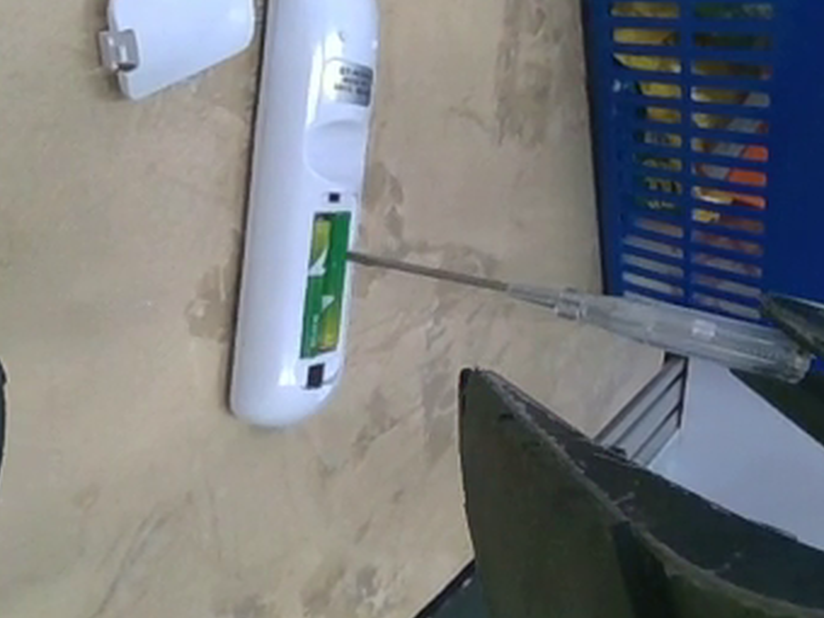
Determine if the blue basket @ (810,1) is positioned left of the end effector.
No
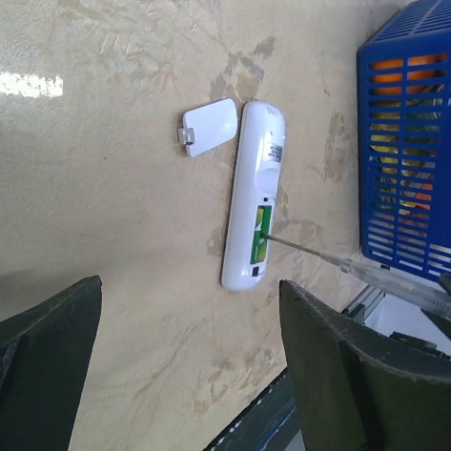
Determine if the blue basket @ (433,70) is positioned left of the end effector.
No
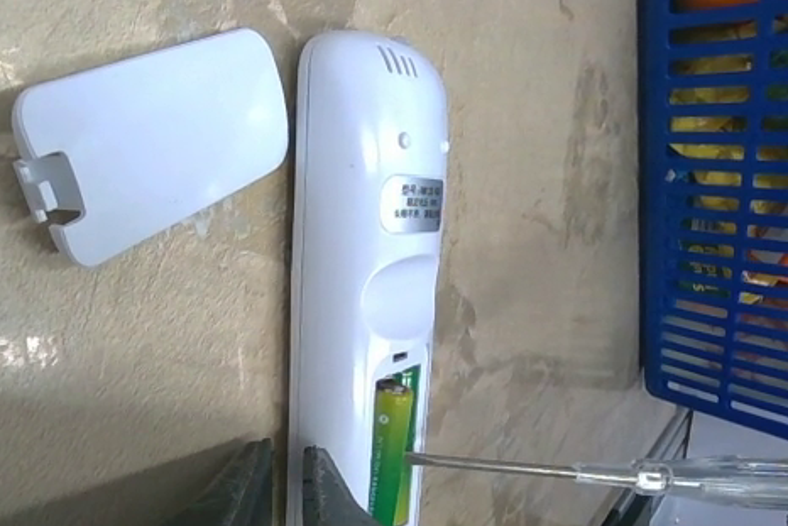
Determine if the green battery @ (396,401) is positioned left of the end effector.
No
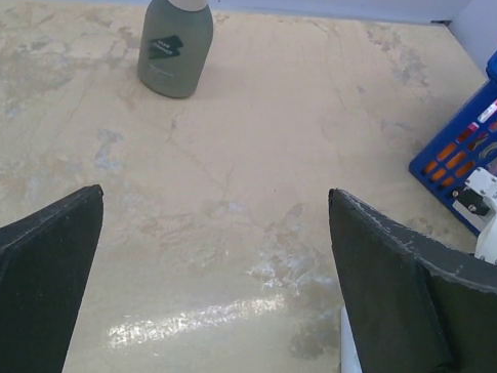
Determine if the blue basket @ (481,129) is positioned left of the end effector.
No
